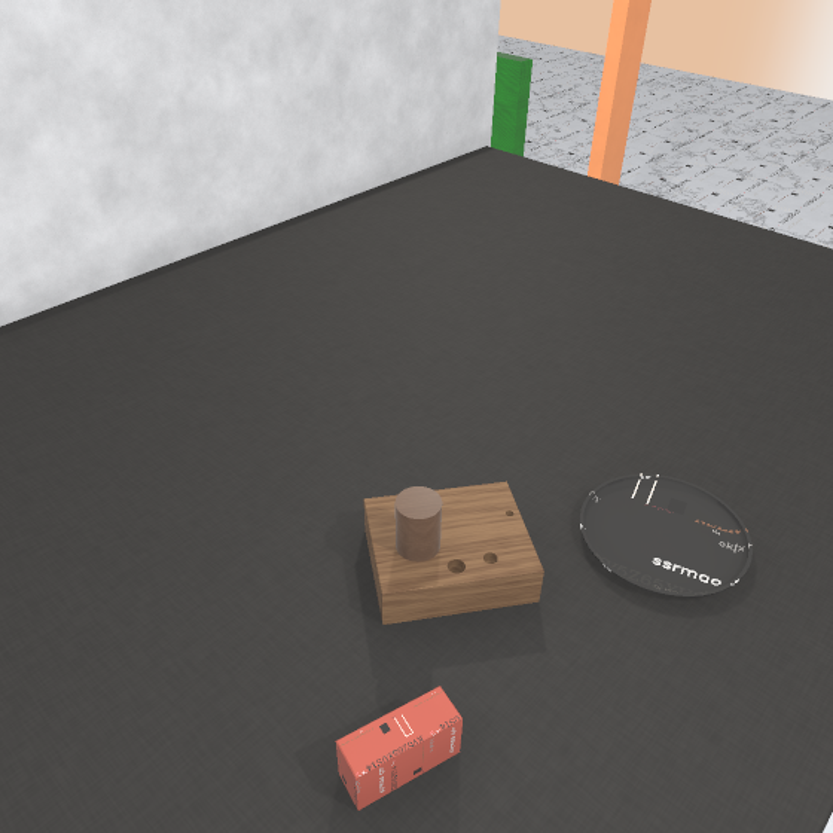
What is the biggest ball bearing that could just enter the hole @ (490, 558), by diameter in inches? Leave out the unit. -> 0.4
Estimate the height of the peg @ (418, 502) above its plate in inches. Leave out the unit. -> 1.8
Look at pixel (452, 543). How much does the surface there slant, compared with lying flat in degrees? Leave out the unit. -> 0
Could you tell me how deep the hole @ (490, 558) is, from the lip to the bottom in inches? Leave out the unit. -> 0.3
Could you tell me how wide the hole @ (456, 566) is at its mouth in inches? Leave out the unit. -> 0.5
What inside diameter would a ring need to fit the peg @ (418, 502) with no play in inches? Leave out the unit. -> 1.4
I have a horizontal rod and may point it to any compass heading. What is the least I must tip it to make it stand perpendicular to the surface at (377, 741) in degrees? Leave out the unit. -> 90
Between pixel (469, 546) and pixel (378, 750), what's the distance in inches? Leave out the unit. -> 7.1
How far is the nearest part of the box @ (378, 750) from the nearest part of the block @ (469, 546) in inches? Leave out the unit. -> 3.3
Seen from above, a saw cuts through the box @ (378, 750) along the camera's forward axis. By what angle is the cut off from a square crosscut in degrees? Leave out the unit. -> 31
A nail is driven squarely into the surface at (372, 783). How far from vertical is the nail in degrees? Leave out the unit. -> 90
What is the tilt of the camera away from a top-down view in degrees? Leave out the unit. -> 52
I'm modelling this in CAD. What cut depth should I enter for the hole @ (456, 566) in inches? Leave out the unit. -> 0.5
